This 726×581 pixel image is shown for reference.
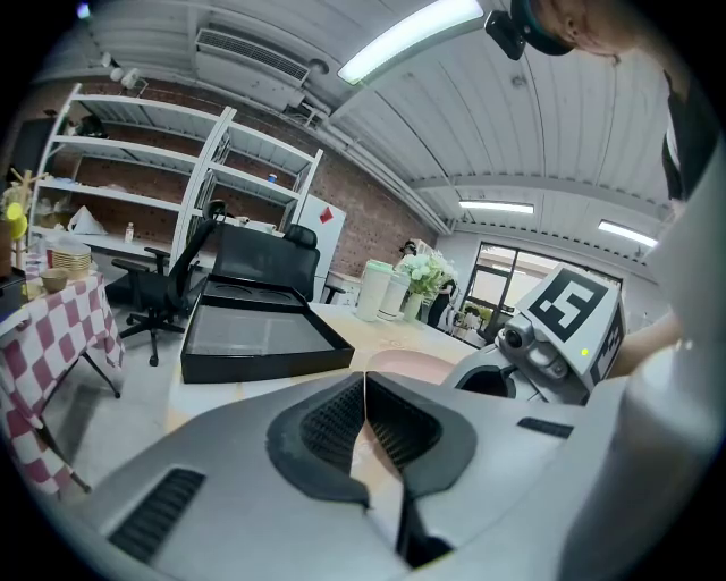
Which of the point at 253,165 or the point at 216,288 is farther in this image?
the point at 253,165

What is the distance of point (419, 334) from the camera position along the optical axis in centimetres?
58.1

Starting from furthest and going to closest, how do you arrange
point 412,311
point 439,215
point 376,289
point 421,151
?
point 439,215, point 421,151, point 412,311, point 376,289

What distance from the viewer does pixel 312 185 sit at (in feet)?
7.045

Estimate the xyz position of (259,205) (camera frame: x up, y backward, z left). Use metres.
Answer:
(1.016, -1.809, 1.256)

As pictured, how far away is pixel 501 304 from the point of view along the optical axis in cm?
318.7

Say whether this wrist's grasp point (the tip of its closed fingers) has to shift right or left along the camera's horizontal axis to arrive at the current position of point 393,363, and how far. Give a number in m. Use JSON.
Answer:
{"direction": "right", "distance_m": 0.048}

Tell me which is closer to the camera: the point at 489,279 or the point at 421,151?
the point at 421,151

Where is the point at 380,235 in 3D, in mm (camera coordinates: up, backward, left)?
(1017, -3187, -364)

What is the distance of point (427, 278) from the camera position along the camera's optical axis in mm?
615

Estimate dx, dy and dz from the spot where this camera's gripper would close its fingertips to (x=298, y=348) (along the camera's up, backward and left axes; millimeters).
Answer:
(-44, -149, 109)

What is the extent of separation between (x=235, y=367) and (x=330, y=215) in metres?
1.925

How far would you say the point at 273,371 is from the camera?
0.179 meters

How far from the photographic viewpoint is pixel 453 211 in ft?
11.455

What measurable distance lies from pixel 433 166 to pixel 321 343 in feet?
10.272

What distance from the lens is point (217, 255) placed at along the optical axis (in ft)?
2.643

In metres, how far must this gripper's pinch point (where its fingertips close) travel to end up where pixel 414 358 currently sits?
0.239

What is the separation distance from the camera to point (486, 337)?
2895 millimetres

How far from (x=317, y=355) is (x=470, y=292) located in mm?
4522

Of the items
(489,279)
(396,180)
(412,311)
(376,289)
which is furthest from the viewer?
(489,279)

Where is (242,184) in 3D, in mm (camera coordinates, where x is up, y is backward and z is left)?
(1079, -1402, 1233)

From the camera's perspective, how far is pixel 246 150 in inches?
55.05

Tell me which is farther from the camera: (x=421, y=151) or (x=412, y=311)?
(x=421, y=151)

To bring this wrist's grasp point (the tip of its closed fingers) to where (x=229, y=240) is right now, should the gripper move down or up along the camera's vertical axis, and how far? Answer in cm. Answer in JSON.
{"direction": "up", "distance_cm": 34.9}

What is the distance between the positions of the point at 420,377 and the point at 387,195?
11.023 feet

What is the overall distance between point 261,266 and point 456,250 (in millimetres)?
4311

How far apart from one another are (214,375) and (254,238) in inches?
44.15
